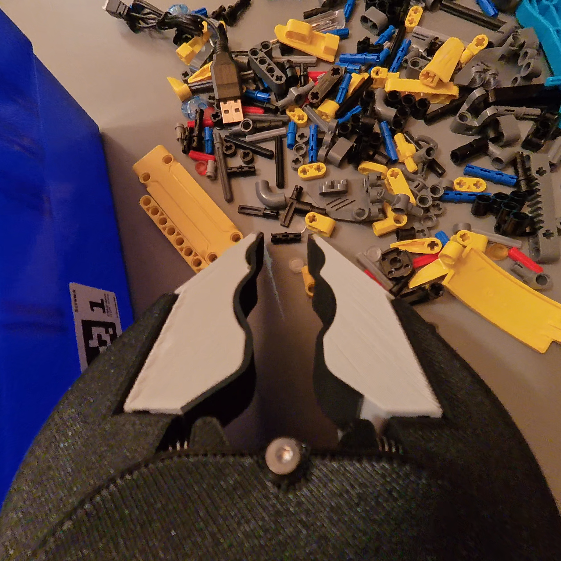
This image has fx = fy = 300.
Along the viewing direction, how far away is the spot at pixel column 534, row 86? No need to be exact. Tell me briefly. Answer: Close to 15 cm.
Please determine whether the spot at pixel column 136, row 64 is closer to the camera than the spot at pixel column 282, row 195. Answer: No
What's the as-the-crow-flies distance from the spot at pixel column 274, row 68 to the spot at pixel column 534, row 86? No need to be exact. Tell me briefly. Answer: About 14 cm, straight-line.
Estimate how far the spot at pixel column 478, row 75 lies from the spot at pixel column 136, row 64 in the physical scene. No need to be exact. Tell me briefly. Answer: roughly 21 cm
